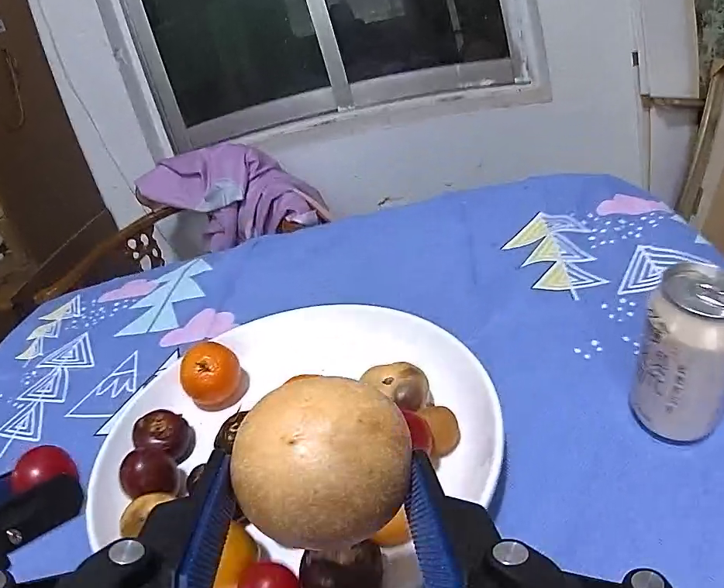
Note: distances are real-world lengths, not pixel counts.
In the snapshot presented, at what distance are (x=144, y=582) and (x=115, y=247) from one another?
1172 millimetres

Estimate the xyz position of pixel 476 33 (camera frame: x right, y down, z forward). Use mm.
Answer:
(344, -765, 1225)

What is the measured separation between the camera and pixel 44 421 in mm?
379

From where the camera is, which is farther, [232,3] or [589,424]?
[232,3]

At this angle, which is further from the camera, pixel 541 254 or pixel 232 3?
pixel 232 3

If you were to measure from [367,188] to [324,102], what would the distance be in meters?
0.298

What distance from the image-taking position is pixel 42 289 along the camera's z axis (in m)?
1.016

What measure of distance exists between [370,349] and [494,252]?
17.8 cm

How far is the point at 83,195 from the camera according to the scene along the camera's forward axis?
4.141ft

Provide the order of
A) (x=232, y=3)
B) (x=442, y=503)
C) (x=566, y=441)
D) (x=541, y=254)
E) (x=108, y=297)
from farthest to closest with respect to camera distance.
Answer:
(x=232, y=3), (x=108, y=297), (x=541, y=254), (x=566, y=441), (x=442, y=503)

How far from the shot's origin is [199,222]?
138.8 cm

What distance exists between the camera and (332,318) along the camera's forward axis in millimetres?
360

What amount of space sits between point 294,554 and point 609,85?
140.3 cm

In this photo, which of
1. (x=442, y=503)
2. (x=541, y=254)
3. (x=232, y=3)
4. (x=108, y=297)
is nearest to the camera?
(x=442, y=503)

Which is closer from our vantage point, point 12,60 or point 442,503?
point 442,503

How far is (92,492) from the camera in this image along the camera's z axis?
24.5 centimetres

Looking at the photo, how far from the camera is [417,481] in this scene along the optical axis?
103 millimetres

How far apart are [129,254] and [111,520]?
1.003 meters

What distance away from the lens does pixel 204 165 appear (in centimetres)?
107.2

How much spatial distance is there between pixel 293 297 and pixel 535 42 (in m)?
1.156

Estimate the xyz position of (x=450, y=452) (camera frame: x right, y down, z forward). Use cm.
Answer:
(5.1, 8.8, 25.8)

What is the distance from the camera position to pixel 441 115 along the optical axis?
4.090ft

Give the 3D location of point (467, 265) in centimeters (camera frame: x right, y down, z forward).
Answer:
(9.8, -2.7, 43.7)
